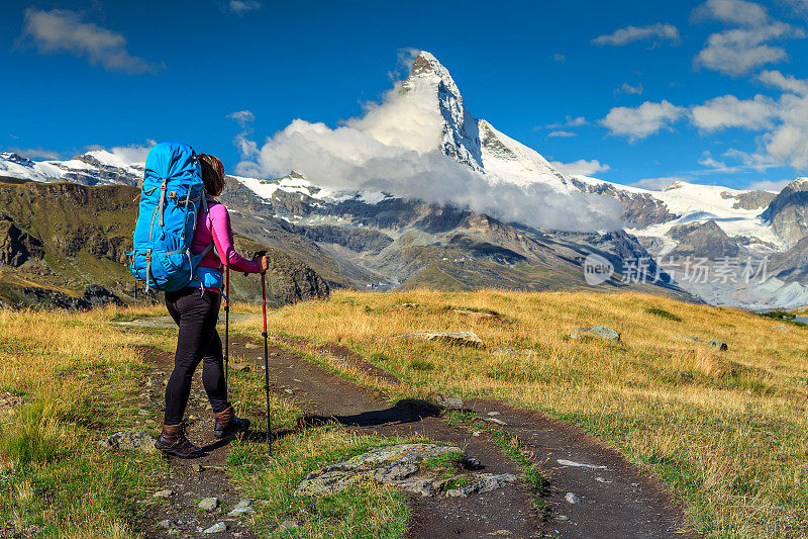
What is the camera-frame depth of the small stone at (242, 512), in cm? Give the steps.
Edge pixels: (227, 514), (253, 510)
True size across the line of sight ≈ 30.2 cm
Size in the image = √((253 − 227)² + (514 − 510)²) = 26 px
Focal length ≈ 510 px
Distance = focal length × true size / size in the image = 510 × 30.2 / 26 = 592.4 cm
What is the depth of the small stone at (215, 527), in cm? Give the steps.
Edge pixels: (203, 531), (226, 528)
True size across the line of sight ≈ 25.4 cm
Size in the image = √((226 − 203)² + (531 − 528)²) = 23 px
Distance = focal length × true size / size in the image = 510 × 25.4 / 23 = 563.2 cm
